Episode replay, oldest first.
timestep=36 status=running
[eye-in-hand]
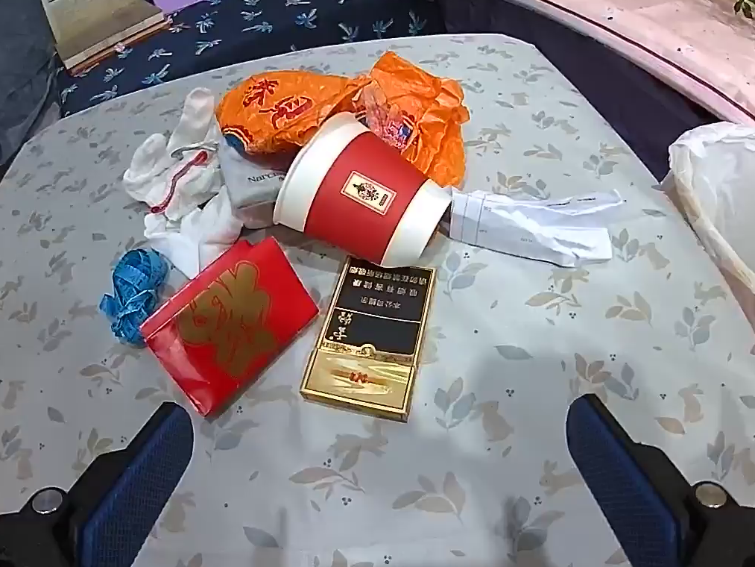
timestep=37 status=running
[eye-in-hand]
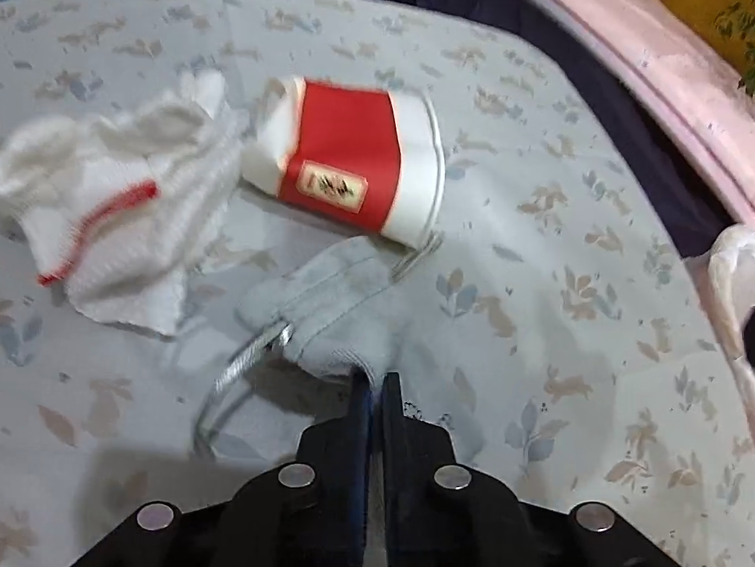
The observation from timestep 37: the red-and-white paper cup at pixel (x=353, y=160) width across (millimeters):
85
